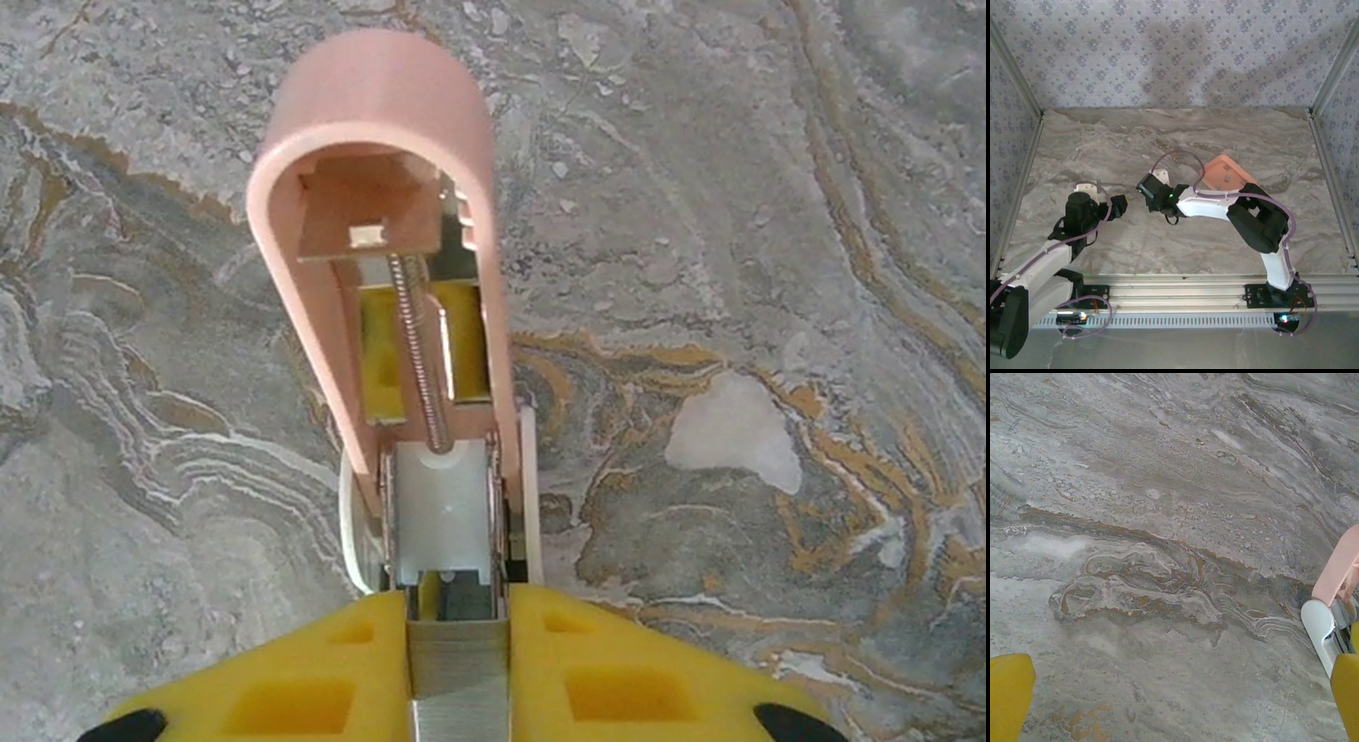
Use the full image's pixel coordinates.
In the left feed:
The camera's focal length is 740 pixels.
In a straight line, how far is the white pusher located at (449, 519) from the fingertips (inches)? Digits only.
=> 0.5
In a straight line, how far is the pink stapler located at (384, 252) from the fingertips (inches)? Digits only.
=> 2.0
